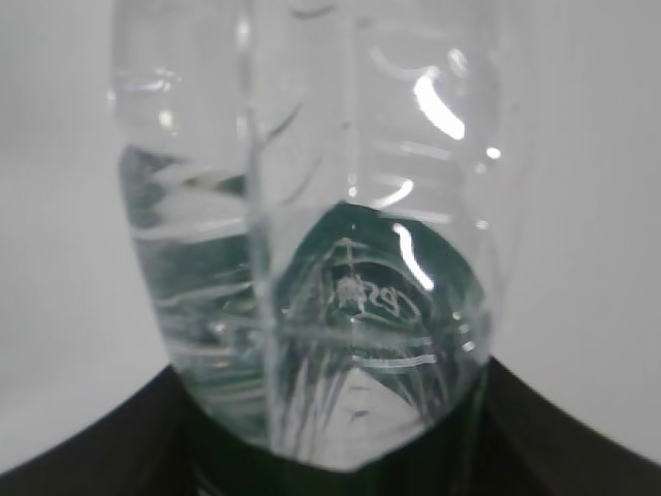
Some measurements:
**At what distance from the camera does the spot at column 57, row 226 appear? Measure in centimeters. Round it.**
23

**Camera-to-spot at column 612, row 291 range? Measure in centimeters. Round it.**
27

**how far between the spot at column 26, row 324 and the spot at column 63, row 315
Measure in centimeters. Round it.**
2

